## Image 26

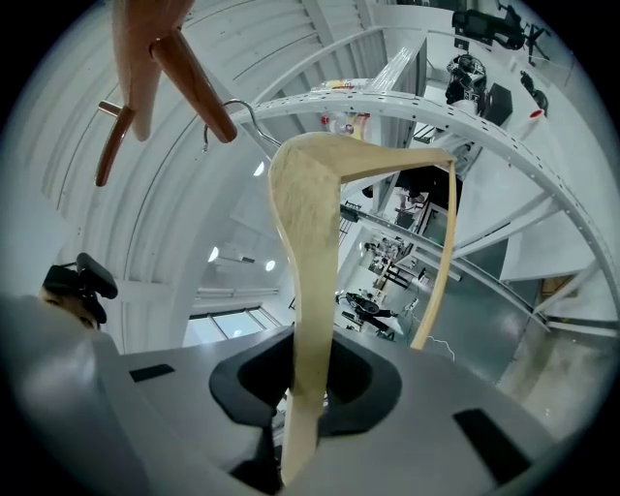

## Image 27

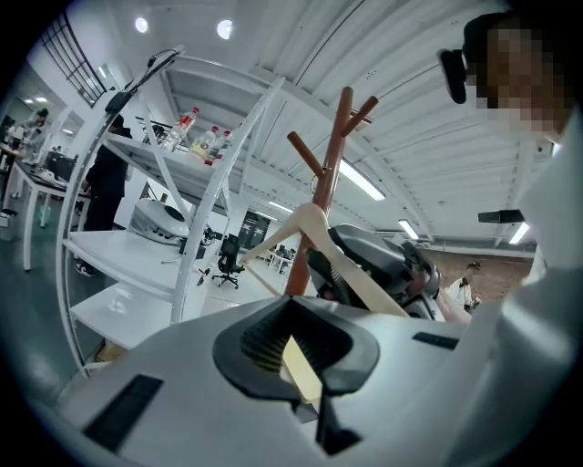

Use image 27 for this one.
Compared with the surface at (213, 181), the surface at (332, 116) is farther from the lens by 0.90 metres.
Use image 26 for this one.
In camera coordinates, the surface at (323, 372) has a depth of 0.08 metres.
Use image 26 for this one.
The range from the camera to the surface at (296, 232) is 0.09 metres.
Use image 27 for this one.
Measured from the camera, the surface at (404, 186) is 2.05 metres away.
